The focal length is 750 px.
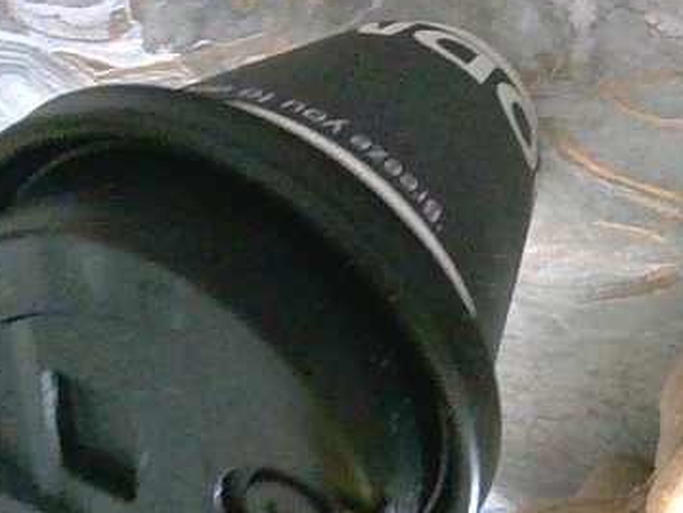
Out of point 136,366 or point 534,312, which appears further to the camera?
point 534,312

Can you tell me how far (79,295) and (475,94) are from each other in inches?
3.40

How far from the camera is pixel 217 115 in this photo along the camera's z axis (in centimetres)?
9.0

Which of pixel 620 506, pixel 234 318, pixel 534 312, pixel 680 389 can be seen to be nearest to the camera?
pixel 234 318

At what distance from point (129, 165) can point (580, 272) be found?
13.6cm

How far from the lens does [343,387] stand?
83 millimetres

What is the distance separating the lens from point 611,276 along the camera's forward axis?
0.19m

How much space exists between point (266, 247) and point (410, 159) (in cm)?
2.8

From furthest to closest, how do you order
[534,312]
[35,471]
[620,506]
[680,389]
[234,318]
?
[534,312] → [620,506] → [680,389] → [35,471] → [234,318]

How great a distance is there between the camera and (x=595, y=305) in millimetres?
198

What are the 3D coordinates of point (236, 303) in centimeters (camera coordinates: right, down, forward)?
(-1.1, 0.5, 8.0)

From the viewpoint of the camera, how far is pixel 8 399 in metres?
0.11

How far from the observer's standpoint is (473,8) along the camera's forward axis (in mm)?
174

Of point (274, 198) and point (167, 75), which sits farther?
point (167, 75)

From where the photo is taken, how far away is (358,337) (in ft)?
0.28

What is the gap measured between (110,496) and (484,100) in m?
0.10

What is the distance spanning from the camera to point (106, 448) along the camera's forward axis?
0.10 m

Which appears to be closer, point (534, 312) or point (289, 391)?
point (289, 391)

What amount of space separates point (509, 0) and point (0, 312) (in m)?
0.13

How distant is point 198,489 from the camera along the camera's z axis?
0.10m

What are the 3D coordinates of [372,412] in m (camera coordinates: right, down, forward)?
(0.004, 0.018, 0.085)

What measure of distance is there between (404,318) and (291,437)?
0.02 m

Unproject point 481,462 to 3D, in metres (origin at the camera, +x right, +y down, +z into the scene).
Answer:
(0.018, 0.026, 0.092)
